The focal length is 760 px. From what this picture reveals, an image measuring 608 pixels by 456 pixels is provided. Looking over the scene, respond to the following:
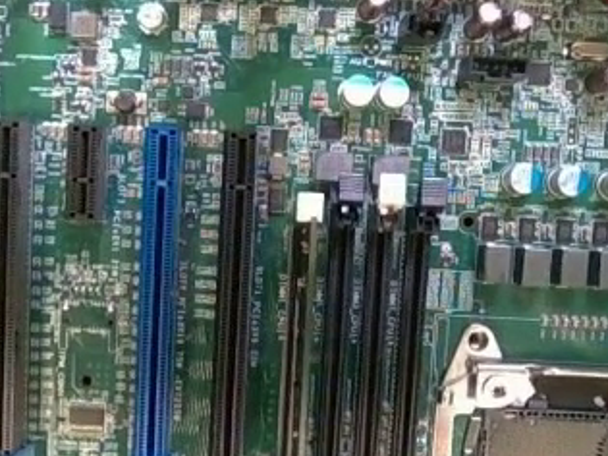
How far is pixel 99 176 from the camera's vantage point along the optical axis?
0.661 ft

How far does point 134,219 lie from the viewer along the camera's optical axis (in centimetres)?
20.7

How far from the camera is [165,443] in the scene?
0.665ft

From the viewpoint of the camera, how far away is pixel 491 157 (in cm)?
21.4

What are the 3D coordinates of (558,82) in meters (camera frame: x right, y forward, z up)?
(0.069, 0.215, 0.039)

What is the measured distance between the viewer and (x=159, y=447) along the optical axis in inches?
7.86

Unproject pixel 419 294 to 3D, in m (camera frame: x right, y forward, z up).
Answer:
(0.031, 0.210, -0.018)

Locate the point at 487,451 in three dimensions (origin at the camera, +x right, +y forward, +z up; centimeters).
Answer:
(5.1, 21.3, -6.3)

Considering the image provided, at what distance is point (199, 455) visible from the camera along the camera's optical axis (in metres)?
0.209

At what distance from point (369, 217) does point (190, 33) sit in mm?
69

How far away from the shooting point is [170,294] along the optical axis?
0.669 feet

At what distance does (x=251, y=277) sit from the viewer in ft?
0.676

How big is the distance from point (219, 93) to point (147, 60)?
0.84 inches

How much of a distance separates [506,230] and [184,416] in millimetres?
103

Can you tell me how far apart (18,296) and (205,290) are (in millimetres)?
51

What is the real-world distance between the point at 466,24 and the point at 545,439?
116 millimetres

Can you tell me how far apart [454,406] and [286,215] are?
0.232 ft

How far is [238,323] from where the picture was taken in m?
0.205
